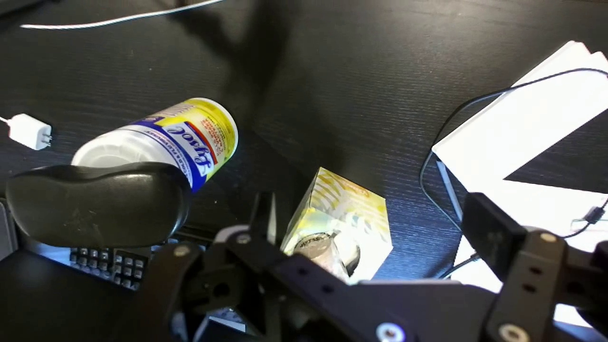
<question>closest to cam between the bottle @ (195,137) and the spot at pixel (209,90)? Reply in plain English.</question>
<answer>That would be the bottle @ (195,137).</answer>
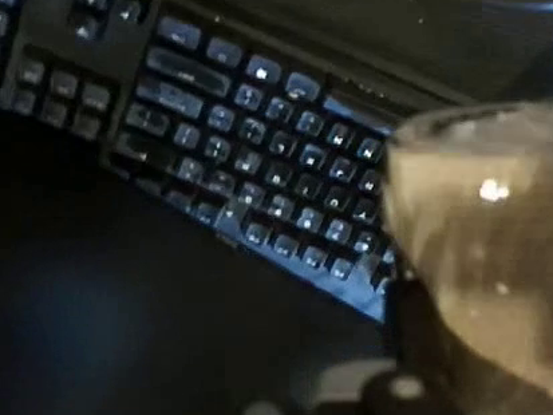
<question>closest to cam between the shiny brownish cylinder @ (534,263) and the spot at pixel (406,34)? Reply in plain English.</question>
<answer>That would be the shiny brownish cylinder @ (534,263).</answer>
